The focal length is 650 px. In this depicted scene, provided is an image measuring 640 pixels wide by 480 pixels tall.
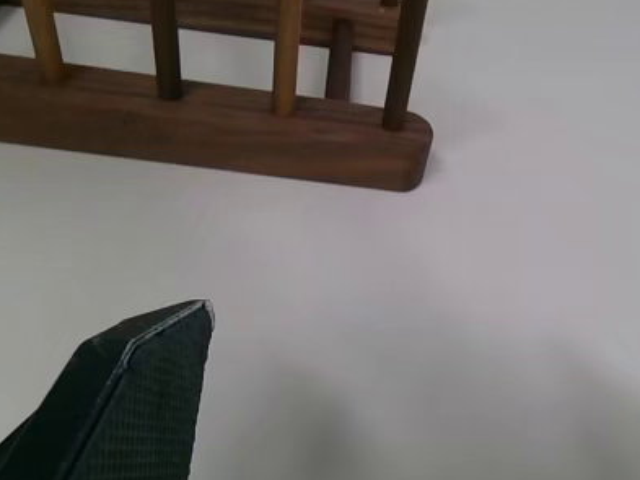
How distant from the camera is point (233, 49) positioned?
0.28m

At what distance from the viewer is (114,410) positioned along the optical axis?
68 millimetres

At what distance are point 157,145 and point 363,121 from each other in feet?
0.22

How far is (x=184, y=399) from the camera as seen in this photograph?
0.09 m

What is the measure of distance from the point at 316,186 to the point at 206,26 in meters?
0.12

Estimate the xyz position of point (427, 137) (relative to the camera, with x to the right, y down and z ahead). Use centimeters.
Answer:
(3.6, -3.4, 21.5)

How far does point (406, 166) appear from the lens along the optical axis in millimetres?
213

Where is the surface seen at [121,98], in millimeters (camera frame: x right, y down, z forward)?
(-62, -45, 213)

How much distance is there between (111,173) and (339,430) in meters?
0.12

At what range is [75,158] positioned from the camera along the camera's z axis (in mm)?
215

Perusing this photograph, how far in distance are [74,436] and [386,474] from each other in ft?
0.27

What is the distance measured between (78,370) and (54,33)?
6.69 inches

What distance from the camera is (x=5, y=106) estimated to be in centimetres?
21.4

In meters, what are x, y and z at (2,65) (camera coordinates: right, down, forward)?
(-0.103, -0.056, 0.222)

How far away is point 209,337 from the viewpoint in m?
0.10

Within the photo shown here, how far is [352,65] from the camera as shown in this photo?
0.926ft

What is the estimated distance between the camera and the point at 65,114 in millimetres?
212

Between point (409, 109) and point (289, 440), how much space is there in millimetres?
160
